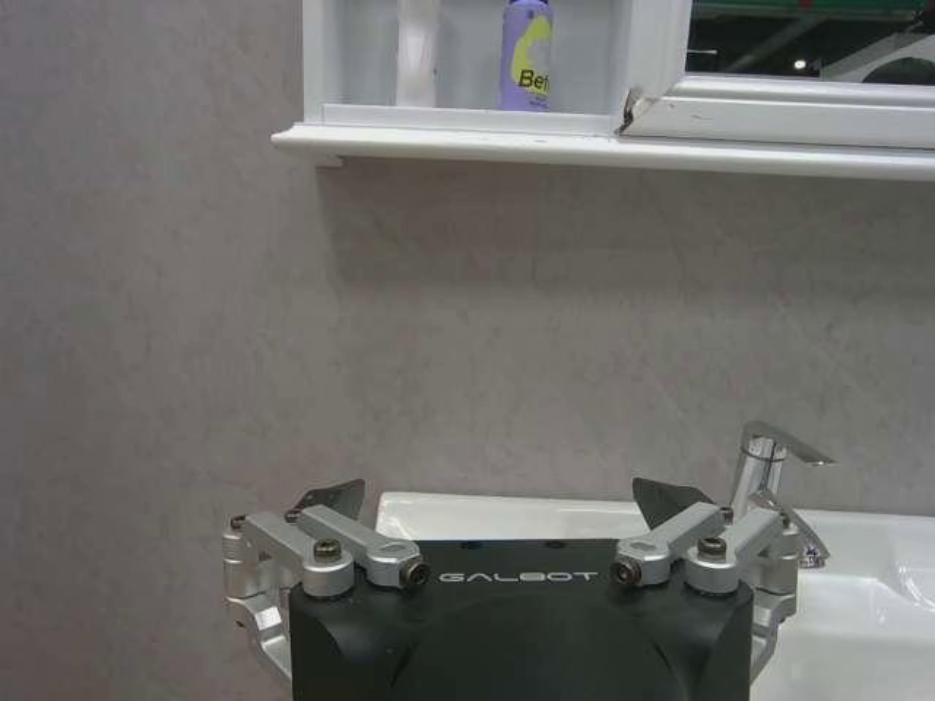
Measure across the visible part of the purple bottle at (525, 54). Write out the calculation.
Physical size ≈ 4.2 cm
Edge pixels: (502, 54), (550, 56)
Size in pixels = √((550 − 502)² + (56 − 54)²) = 48 px
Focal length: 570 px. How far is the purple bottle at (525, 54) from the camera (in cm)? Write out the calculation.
Depth = focal length × physical size ÷ size in pixels = 570 × 4.2 ÷ 48 = 49.9 cm
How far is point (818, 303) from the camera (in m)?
0.615
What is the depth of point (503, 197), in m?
0.598
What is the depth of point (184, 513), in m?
0.687
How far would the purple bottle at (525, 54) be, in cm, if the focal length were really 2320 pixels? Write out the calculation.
Depth = focal length × physical size ÷ size in pixels = 2320 × 4.2 ÷ 48 = 203.0 cm
